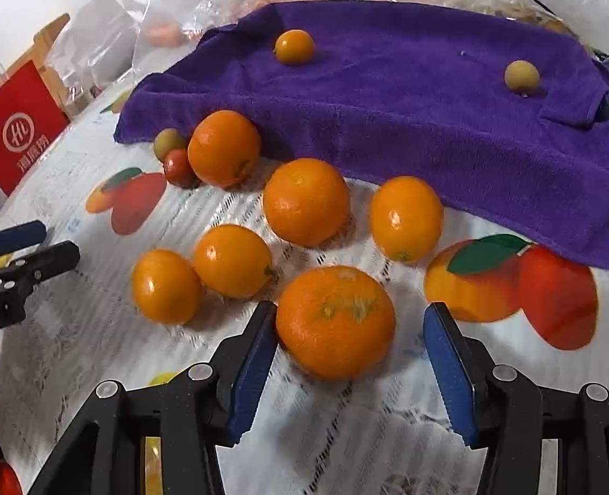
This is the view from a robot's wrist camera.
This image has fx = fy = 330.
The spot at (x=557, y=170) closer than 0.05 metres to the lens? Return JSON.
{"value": false}

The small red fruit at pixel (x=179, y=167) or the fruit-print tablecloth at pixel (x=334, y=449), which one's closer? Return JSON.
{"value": "fruit-print tablecloth"}

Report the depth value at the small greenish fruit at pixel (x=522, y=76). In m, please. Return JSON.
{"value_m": 0.169}

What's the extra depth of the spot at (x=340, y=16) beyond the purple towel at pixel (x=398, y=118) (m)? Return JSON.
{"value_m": 0.138}

